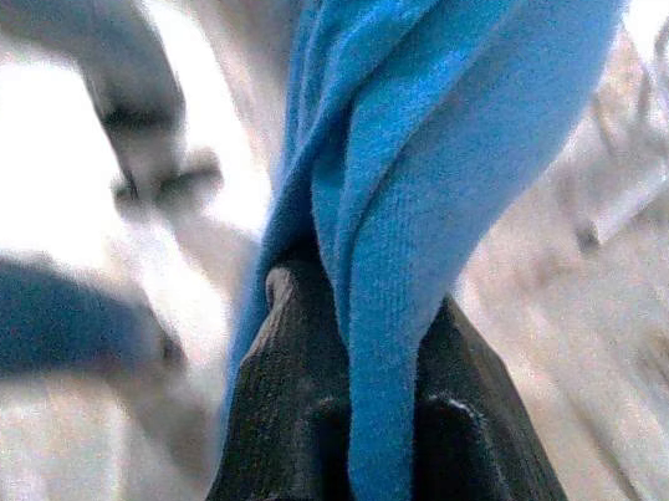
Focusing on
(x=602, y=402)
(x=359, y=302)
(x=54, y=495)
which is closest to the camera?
(x=359, y=302)

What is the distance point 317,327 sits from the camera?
64 millimetres

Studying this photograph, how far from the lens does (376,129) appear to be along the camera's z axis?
0.206 ft

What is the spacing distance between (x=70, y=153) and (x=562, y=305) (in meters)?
0.937

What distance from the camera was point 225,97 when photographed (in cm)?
94.3

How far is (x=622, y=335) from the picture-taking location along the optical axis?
975mm

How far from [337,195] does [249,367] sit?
25mm

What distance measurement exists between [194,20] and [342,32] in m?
1.032

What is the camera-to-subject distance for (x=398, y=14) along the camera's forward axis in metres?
0.065

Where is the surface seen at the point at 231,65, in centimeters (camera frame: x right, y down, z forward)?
(-19.8, -35.4, 96.3)

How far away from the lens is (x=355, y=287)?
0.060 metres

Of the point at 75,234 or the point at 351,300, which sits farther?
the point at 75,234

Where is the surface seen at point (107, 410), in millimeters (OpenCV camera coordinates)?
(-351, 248, 764)

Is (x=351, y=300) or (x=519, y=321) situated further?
(x=519, y=321)

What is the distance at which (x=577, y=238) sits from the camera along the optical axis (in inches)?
39.59

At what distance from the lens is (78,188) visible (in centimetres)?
84.8

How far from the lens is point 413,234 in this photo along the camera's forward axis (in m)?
0.061

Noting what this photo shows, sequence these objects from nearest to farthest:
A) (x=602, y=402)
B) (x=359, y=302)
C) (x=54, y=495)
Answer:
1. (x=359, y=302)
2. (x=54, y=495)
3. (x=602, y=402)

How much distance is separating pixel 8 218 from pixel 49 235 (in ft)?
0.255

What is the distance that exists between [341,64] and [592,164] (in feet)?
3.695

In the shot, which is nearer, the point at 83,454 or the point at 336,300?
the point at 336,300

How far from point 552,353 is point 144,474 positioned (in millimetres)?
729

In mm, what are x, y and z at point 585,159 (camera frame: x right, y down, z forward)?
(512, -186, 1051)
